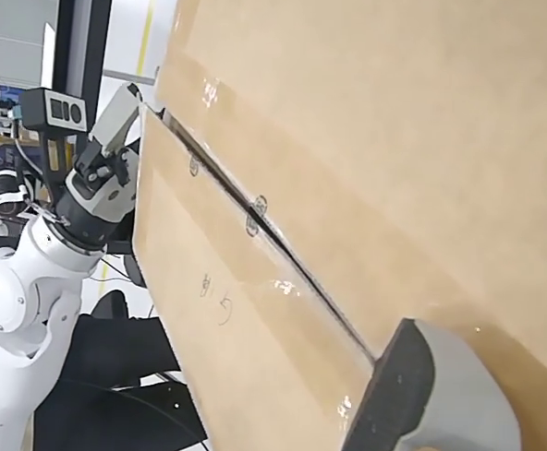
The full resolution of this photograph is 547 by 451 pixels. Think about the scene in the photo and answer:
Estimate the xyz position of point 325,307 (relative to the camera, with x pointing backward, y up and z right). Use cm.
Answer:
(-14.6, -2.7, 1.6)

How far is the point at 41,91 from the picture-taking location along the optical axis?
394 mm

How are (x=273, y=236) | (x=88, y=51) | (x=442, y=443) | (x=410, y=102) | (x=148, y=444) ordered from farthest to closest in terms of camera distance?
1. (x=148, y=444)
2. (x=88, y=51)
3. (x=273, y=236)
4. (x=410, y=102)
5. (x=442, y=443)

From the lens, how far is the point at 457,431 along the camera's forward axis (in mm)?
77

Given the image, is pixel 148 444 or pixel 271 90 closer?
pixel 271 90

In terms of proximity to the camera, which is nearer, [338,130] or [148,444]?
[338,130]

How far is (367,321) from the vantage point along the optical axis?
132 millimetres

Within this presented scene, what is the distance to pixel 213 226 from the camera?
0.671ft

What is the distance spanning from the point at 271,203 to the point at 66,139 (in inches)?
12.74

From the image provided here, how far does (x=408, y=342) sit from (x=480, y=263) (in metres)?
0.025

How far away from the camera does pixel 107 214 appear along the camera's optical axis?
1.280 feet

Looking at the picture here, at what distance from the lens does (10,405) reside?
0.422m

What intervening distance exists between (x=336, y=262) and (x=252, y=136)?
0.228 feet

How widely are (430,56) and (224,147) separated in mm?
103

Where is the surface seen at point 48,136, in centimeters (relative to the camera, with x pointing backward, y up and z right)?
(-39.9, 8.2, -20.8)

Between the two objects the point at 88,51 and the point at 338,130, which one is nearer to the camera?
the point at 338,130

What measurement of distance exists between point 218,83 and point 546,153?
149 millimetres

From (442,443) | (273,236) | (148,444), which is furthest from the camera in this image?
(148,444)

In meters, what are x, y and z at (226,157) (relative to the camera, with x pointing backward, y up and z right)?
(-0.202, 0.028, -0.022)

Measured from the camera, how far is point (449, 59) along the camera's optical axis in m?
0.117

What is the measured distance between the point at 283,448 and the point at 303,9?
6.06 inches

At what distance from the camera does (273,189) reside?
0.564 feet

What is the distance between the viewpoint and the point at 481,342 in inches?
4.03
